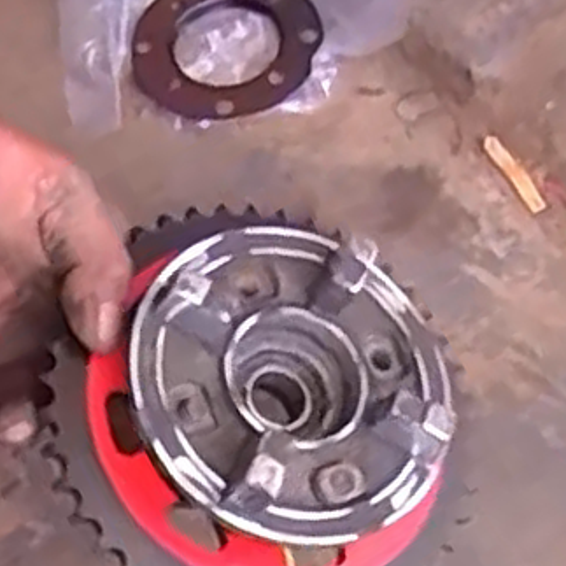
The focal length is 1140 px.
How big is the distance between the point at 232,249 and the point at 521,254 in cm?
21.5

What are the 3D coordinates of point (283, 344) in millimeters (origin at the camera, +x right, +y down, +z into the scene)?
(0, 23, 421)

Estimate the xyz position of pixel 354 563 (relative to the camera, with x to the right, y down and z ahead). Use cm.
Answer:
(2.6, 10.0, 40.6)

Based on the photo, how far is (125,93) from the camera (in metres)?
0.619

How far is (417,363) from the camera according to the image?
0.425 m

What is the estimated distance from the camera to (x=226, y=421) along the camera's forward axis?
1.274 feet

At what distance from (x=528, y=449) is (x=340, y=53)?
23.0 cm

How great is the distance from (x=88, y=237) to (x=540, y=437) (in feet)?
0.836

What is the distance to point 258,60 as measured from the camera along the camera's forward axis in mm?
627

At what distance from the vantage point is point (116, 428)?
0.399 metres

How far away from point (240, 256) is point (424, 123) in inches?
9.06

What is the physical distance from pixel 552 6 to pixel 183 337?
1.096 ft

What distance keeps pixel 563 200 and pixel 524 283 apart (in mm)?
51

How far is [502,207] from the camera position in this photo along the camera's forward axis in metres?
0.598

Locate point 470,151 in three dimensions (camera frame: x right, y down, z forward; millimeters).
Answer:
(100, -70, 612)

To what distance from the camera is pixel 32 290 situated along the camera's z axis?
44.3 cm

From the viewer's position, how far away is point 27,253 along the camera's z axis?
0.409 meters

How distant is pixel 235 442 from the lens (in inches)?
15.15
